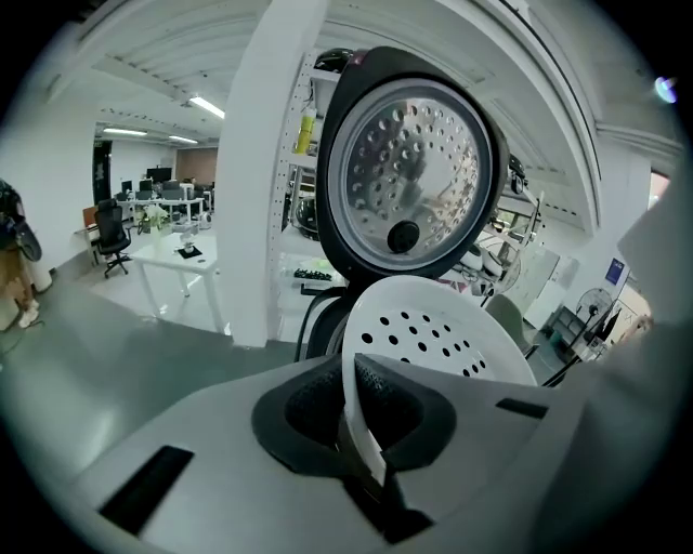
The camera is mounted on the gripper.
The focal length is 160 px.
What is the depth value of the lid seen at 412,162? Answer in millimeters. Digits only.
153
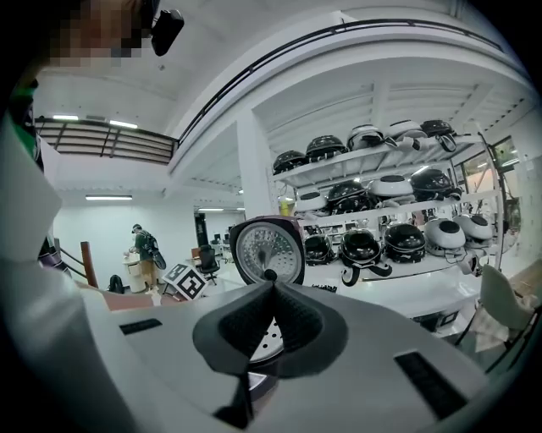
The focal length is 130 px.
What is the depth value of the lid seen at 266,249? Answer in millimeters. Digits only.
410
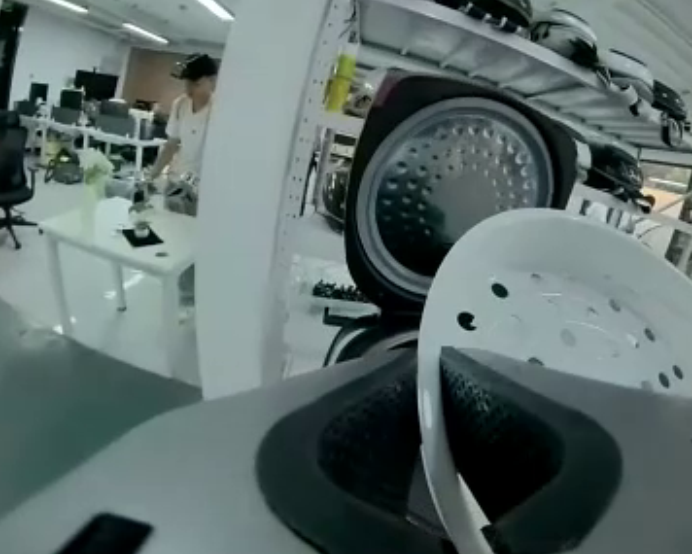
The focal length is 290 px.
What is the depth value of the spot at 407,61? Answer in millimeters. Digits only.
1171
